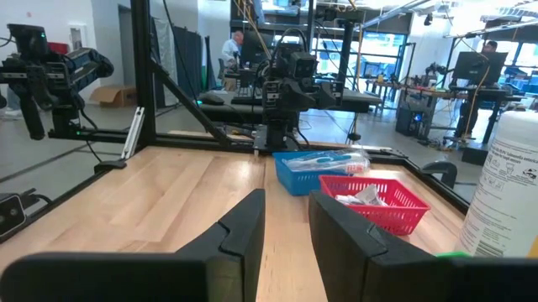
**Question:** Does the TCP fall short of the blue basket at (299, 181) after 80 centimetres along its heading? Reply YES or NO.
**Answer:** NO

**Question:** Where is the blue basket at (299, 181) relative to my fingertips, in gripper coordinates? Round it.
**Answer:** 5 centimetres right; 18 centimetres down; 38 centimetres forward

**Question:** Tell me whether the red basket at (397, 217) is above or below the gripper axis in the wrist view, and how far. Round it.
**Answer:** 18 centimetres down

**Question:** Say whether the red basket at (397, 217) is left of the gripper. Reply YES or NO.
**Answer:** NO

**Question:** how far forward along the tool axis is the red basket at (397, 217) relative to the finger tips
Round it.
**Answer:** about 26 centimetres

